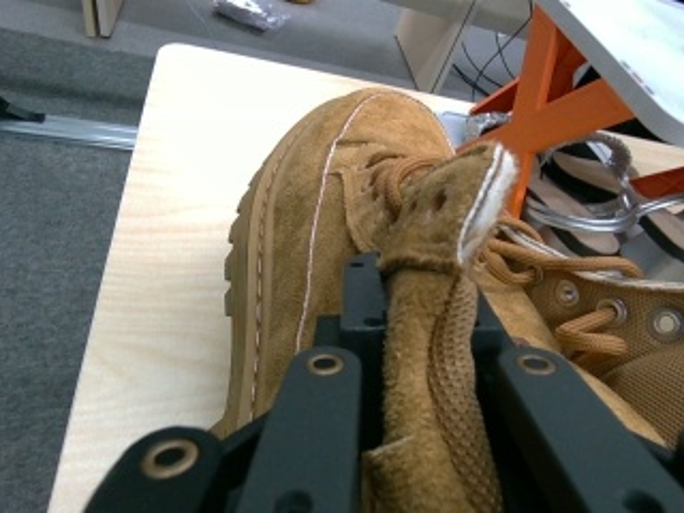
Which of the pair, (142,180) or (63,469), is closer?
(63,469)

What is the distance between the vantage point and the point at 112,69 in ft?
4.801

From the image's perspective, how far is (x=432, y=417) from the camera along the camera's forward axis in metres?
0.071

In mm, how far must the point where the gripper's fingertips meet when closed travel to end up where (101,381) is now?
200

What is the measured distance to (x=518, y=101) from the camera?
36.4 cm

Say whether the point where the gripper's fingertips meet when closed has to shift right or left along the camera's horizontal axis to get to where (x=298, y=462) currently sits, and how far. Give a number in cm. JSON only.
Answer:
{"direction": "left", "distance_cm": 2.0}

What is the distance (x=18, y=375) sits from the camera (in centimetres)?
83.6

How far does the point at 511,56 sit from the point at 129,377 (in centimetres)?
231.4

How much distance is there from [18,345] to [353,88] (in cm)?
78.4

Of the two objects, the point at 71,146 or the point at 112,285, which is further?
the point at 71,146

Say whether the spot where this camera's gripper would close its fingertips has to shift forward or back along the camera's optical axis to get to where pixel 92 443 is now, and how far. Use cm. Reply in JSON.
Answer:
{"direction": "forward", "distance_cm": 11.2}

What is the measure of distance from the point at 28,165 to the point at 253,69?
922 millimetres

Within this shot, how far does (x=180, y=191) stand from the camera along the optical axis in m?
0.342

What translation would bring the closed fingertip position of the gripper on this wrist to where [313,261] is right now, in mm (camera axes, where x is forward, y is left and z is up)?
(37, 24, 6)

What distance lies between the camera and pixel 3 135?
116.5 cm

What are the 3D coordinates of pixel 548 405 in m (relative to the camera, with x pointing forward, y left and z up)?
(0.060, -0.027, -0.020)

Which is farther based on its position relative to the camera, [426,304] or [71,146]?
[71,146]

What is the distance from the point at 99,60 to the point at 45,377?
1.060m

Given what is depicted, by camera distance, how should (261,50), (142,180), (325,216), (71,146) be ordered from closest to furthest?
(325,216) → (142,180) → (71,146) → (261,50)

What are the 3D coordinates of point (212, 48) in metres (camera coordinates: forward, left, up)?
(1.706, 0.468, 0.759)

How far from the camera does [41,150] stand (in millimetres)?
1171

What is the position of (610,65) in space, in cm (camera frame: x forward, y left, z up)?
(27.9, -16.7, 11.9)

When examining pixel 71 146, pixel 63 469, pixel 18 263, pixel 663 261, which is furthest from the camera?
pixel 71 146

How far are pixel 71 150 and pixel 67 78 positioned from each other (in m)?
0.337

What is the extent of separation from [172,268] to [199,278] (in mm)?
19

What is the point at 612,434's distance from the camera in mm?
54

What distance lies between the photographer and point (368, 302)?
8.9cm
